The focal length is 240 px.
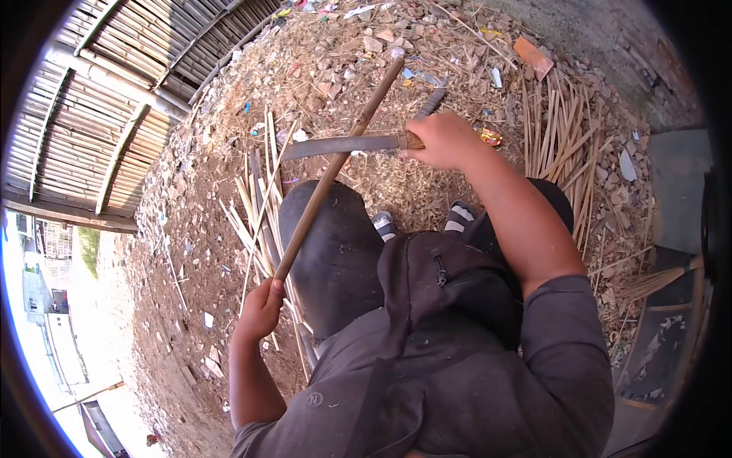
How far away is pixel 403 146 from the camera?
38.1 cm

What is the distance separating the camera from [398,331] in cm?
21.7

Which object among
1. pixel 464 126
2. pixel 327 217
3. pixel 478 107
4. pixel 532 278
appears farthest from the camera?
pixel 478 107

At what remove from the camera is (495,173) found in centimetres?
28.5

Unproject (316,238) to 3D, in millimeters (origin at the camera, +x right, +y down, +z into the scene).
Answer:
(-81, 22, 401)

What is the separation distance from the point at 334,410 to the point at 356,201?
353 mm

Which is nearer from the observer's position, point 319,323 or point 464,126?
point 464,126

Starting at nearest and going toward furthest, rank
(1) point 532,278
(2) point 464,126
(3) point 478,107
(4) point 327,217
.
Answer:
(1) point 532,278 → (2) point 464,126 → (4) point 327,217 → (3) point 478,107

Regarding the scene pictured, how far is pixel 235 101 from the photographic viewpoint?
3.387ft

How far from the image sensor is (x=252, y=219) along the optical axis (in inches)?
34.56

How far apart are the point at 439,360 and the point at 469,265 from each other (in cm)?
12.3

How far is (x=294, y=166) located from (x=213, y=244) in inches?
22.07

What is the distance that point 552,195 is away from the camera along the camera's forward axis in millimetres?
291

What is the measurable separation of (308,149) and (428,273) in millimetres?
300

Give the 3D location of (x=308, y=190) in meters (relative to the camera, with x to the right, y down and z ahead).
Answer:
(-0.100, -0.065, 0.419)

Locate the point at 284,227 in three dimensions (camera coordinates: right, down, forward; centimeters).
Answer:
(-14.6, 0.4, 42.4)

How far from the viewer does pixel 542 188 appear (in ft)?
0.942

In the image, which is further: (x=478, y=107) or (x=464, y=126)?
(x=478, y=107)

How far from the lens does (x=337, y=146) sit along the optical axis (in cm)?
40.1

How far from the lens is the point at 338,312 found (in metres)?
0.410

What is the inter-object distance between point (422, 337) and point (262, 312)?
0.839 ft

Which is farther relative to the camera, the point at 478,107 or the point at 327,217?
the point at 478,107

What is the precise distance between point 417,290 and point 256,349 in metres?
0.289
